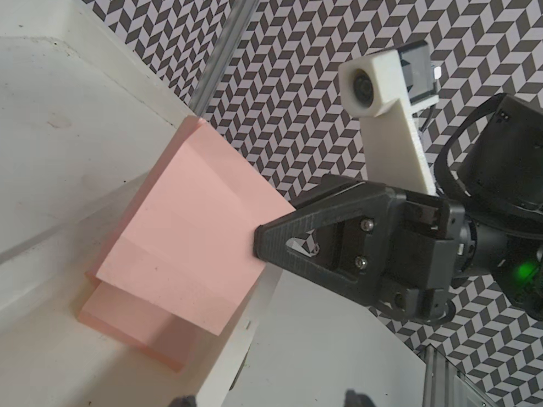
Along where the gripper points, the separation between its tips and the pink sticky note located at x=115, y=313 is 12.9 centimeters.
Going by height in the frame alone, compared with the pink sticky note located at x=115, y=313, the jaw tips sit lower.
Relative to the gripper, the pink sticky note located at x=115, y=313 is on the left.
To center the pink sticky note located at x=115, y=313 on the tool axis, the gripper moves 9.7 centimeters to the left and 9.4 centimeters down.
